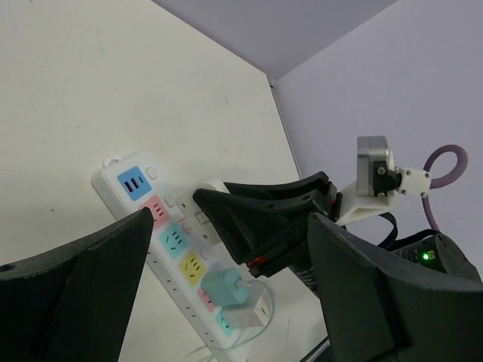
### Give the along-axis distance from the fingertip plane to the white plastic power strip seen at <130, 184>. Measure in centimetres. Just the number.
13.1

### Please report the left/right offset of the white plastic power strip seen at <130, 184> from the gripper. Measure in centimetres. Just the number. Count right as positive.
-12.2

